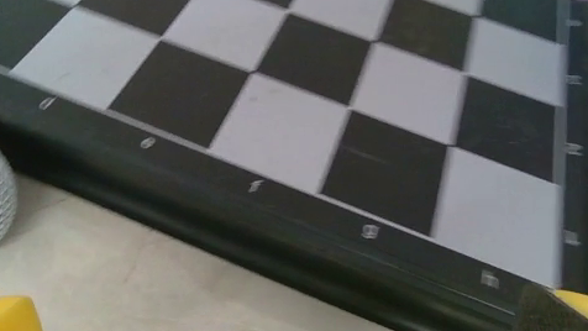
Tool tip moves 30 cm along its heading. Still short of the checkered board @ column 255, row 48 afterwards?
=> No
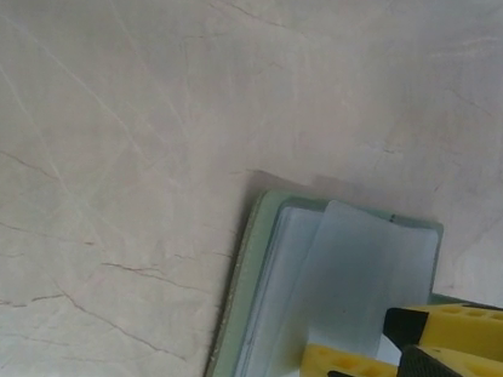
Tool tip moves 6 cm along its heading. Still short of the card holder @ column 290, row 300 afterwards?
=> Yes
